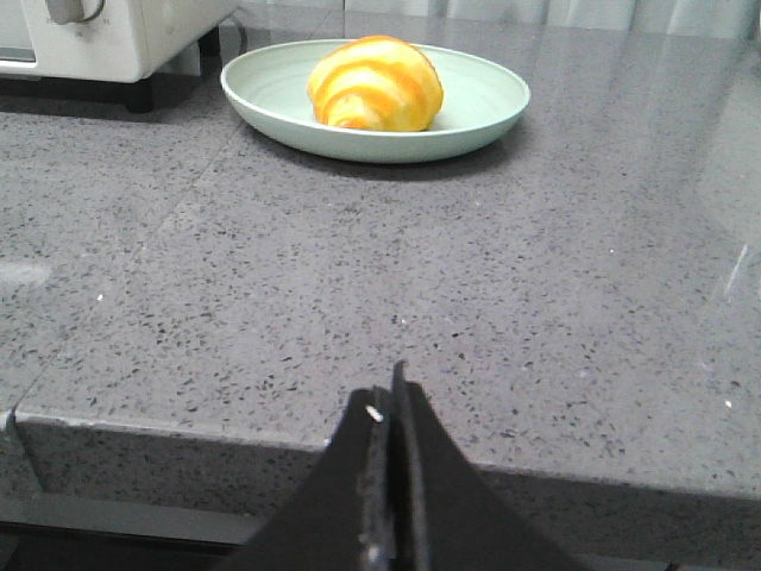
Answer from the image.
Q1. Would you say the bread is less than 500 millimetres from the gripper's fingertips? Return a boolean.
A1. True

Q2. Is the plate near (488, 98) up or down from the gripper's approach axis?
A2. Up

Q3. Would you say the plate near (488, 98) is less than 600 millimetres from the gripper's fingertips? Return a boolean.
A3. True

